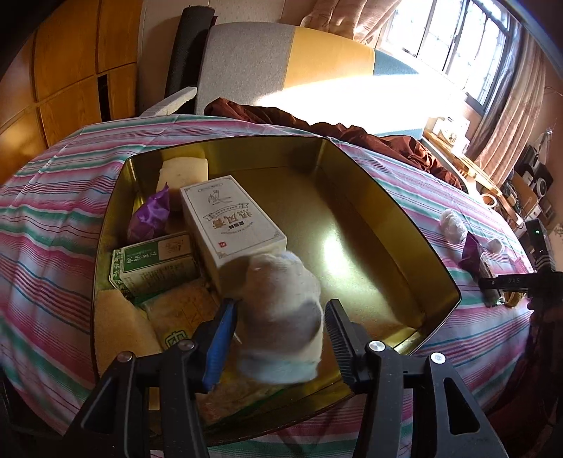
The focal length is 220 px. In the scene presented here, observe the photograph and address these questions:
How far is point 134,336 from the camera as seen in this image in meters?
0.087

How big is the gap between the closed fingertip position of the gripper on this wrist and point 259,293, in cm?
2.7

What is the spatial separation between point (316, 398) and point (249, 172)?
0.881ft

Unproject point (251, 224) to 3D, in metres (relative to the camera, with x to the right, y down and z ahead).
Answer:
(-0.020, -0.015, 0.148)

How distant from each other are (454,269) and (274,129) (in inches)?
16.00

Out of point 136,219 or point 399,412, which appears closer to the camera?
point 399,412

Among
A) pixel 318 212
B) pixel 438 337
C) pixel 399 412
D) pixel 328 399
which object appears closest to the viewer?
pixel 399 412

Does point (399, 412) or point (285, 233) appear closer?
point (399, 412)

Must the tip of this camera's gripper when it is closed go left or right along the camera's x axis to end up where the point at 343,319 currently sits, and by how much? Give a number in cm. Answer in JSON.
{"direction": "right", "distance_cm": 3.1}

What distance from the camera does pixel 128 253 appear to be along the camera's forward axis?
14.0 cm

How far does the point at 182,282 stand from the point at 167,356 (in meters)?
0.094

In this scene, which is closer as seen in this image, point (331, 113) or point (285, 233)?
point (285, 233)

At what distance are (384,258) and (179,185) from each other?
23.4cm

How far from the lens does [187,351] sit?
7.0cm

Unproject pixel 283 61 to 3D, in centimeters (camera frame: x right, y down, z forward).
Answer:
(1.3, -77.2, 66.0)

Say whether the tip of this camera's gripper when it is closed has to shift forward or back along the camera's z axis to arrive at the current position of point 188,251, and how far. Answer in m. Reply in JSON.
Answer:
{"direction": "forward", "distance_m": 0.020}

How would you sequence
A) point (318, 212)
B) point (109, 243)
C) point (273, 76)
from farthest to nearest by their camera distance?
point (273, 76) → point (318, 212) → point (109, 243)

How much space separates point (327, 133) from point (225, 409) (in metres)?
0.520

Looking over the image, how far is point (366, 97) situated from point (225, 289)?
1.026 meters

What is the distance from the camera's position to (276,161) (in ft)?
0.950

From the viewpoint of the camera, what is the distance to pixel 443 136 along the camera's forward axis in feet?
3.164

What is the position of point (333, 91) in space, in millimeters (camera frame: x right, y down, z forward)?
(231, -673, 746)

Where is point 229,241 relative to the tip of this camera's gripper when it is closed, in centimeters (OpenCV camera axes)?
(-3.2, -3.8, 0.5)

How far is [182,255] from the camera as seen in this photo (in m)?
0.147

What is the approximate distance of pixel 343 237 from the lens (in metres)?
0.234

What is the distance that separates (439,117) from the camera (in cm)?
97.8

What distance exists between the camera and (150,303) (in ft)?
0.424
